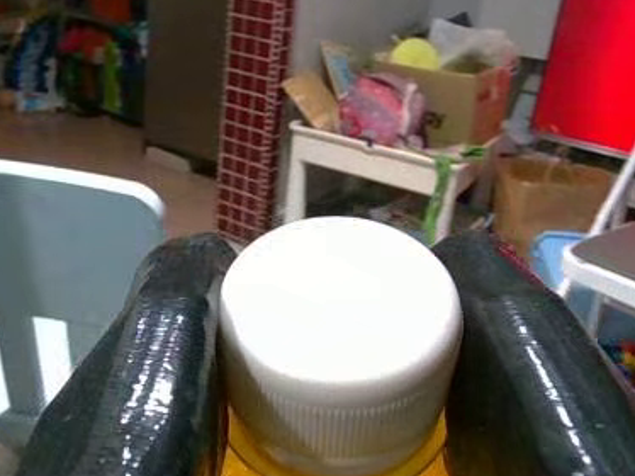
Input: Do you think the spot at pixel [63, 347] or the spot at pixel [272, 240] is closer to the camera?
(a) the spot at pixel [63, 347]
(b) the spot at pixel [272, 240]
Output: b
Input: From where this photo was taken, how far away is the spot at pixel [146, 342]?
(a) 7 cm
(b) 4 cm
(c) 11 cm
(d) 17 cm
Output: a
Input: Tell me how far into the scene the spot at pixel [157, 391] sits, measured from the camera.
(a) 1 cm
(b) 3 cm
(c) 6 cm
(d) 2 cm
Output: c
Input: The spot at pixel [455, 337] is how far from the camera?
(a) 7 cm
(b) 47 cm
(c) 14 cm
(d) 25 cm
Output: a
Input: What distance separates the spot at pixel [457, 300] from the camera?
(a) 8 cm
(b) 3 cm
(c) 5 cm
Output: a
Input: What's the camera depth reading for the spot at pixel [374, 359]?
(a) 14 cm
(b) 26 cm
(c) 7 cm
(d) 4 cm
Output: c
